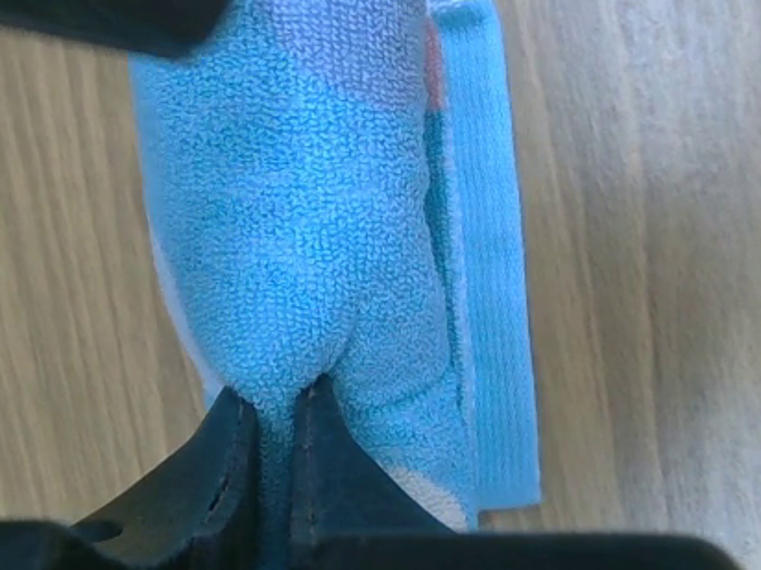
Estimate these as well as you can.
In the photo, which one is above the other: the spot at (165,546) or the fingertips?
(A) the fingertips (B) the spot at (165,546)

(A) the fingertips

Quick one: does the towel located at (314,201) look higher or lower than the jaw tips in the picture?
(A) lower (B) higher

(B) higher

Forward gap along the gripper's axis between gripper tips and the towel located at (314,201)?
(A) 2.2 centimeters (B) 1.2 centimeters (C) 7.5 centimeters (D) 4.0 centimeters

(B) 1.2 centimeters

